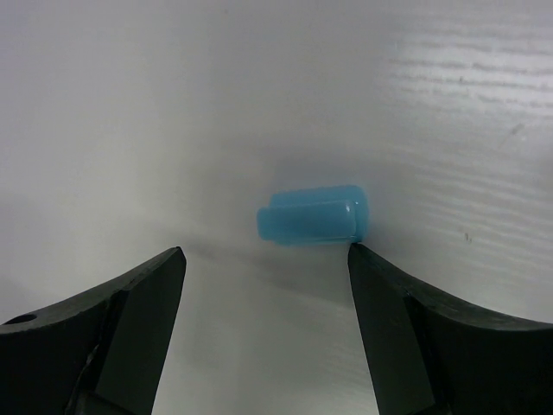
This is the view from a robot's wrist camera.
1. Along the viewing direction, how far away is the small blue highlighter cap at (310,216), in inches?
approximately 5.5in
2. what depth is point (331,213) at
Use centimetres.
approximately 13.7cm
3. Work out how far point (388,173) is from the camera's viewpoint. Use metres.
approximately 0.141m
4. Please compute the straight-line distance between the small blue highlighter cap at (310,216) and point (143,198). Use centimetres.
approximately 9.4cm
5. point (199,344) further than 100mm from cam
yep
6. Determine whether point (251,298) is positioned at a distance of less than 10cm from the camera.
nope
